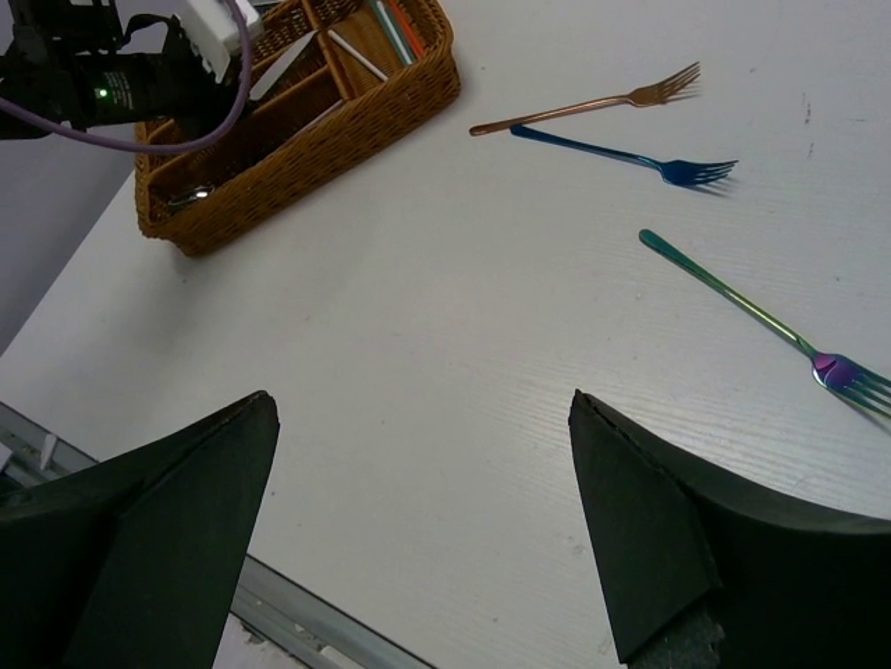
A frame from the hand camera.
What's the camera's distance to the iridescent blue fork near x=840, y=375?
~0.327 m
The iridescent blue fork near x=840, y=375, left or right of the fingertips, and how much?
0.244 m right
